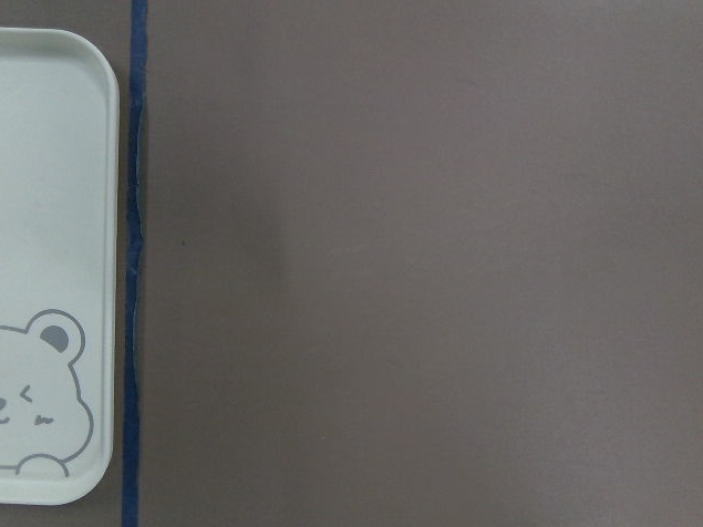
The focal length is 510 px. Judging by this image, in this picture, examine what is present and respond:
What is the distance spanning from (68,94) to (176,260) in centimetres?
11.2

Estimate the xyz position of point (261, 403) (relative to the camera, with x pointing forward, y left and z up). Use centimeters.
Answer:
(31.0, 5.4, -8.4)

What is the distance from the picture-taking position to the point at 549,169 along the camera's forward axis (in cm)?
30.7

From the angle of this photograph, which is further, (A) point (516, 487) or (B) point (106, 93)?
(A) point (516, 487)

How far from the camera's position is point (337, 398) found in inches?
12.24

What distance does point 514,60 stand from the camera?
30.2 centimetres

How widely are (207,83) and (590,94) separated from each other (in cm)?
22.5

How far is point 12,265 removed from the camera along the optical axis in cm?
29.8

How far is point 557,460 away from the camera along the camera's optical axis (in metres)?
0.32

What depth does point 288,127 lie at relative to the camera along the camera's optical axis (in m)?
0.30

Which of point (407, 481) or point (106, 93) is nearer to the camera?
point (106, 93)

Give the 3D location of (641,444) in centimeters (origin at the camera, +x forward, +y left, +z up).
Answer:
(31.8, -18.0, -11.2)

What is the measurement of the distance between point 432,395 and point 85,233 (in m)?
0.23

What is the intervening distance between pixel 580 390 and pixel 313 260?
18.1cm

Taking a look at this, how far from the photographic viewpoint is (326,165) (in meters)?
0.30

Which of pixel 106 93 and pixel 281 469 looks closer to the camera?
pixel 106 93

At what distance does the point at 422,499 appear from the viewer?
31.5 cm

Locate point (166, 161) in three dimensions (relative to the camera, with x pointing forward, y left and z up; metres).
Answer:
(0.300, 0.108, 0.060)

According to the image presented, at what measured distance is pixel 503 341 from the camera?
1.023 feet

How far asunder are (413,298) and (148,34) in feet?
0.71

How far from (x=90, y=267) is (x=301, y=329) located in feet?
0.42
